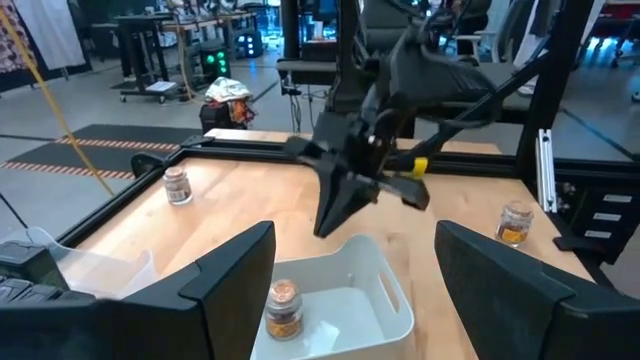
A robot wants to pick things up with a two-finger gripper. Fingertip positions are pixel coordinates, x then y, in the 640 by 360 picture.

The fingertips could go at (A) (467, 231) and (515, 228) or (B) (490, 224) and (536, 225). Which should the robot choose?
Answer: B

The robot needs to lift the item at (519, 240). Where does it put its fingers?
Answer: [[491, 218], [536, 232]]

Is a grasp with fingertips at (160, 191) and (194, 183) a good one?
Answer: Yes

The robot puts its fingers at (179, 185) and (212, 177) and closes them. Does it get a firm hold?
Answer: No

